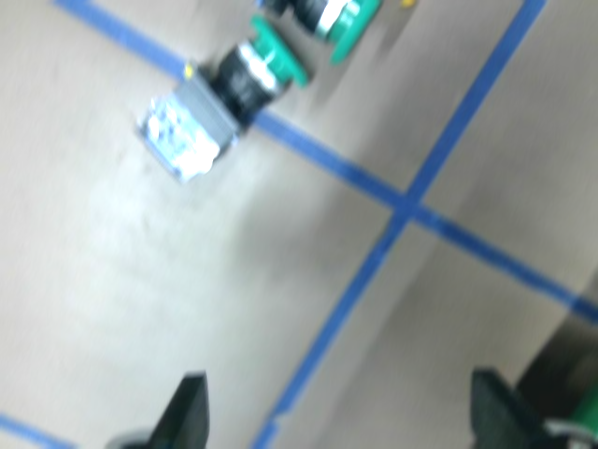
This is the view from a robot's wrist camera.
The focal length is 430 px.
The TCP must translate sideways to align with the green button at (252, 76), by four centimetres to the left.
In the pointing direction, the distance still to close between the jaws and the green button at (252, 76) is seven centimetres.
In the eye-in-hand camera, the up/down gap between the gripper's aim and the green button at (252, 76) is twelve centimetres up.
